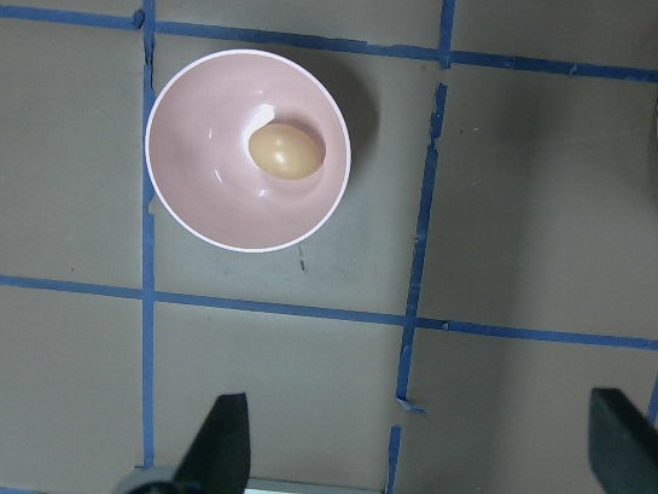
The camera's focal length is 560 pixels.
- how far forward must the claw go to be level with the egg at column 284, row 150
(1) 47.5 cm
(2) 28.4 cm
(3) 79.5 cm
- 2
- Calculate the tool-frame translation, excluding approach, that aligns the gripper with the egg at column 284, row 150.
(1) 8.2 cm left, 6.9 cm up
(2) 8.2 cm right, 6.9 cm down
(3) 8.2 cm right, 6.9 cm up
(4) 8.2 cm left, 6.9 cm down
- 1
